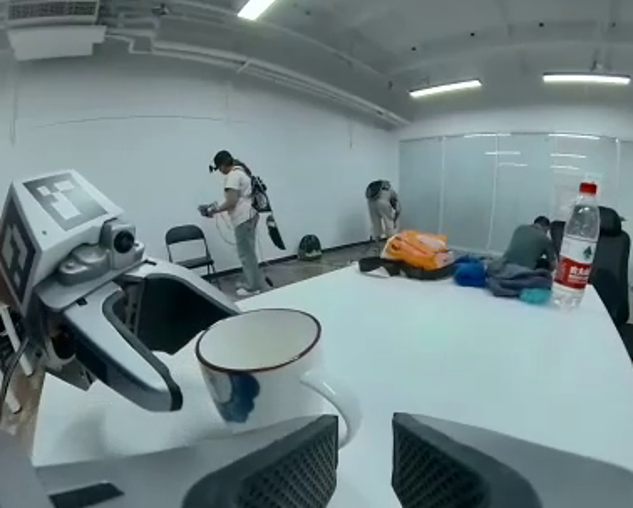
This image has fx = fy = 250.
- In terms of depth, which comes first from the camera: the surface at (208, 233) or the surface at (573, 349)?
= surface at (573, 349)
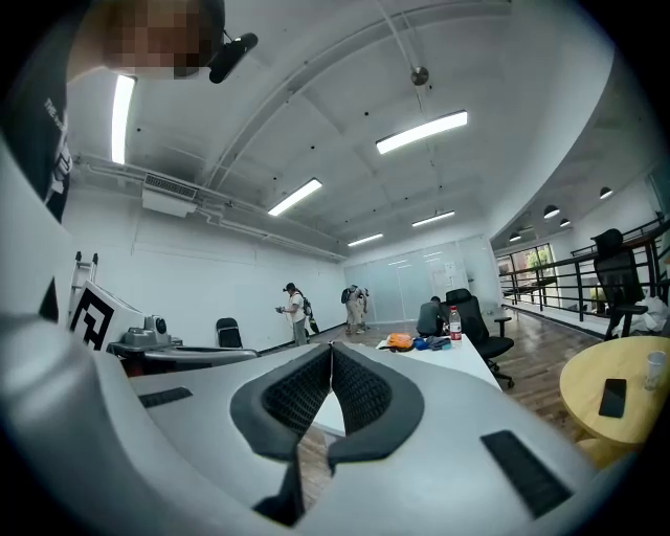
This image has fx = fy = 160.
- In terms of depth, which comes first from the camera: the surface at (458, 366) or the bottle at (455, 324)?
= surface at (458, 366)
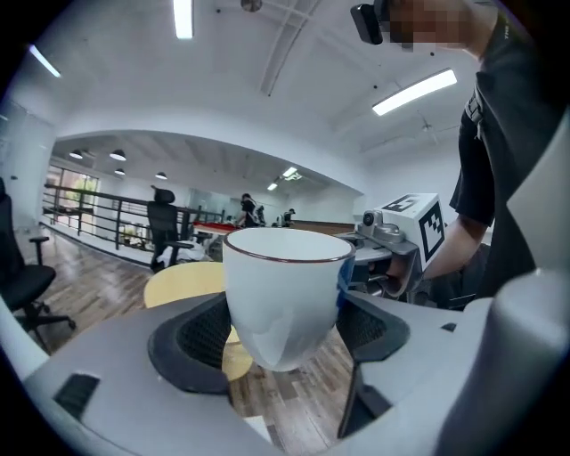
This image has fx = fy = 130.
- In terms of depth, which comes first from the camera: the cup at (286, 293) or the surface at (198, 118)?
= cup at (286, 293)
